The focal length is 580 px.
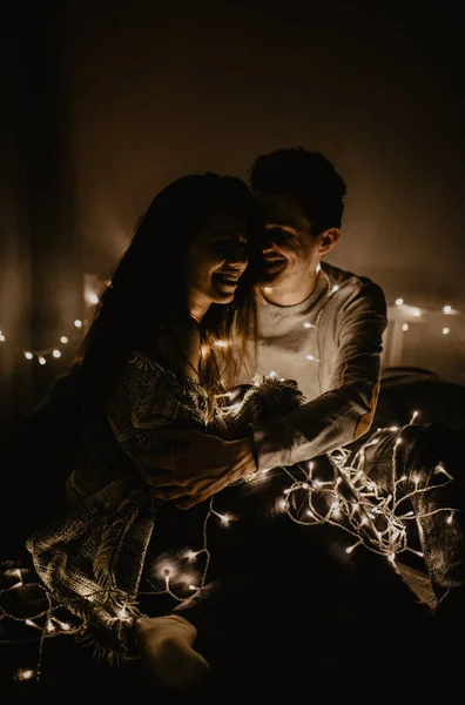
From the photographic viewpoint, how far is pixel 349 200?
2.38 meters

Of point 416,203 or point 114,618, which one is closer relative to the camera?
point 114,618

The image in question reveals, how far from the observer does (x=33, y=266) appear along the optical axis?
242cm

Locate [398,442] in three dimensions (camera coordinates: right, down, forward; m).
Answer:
(0.45, 0.24, 1.56)

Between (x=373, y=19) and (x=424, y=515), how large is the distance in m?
1.88

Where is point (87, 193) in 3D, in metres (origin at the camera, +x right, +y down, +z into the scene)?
(-0.59, -0.65, 2.39)

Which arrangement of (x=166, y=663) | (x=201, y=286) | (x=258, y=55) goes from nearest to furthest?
1. (x=166, y=663)
2. (x=201, y=286)
3. (x=258, y=55)

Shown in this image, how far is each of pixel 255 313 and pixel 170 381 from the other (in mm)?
560

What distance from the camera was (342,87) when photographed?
229cm

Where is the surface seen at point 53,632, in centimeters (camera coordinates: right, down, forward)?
(-40, 63, 130)

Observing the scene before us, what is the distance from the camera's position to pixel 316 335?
1881mm

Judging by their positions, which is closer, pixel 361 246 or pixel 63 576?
pixel 63 576

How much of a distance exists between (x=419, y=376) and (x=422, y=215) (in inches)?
26.3

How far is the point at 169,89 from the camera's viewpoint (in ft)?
7.57

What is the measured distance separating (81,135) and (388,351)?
1.56 metres

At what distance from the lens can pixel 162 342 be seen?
1392mm

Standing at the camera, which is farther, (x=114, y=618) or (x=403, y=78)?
(x=403, y=78)

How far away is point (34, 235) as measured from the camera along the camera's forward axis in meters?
2.40

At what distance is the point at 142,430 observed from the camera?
51.7 inches

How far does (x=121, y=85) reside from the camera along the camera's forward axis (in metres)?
2.31

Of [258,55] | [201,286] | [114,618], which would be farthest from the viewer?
[258,55]

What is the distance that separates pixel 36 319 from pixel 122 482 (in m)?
1.30

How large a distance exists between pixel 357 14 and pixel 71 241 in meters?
1.44
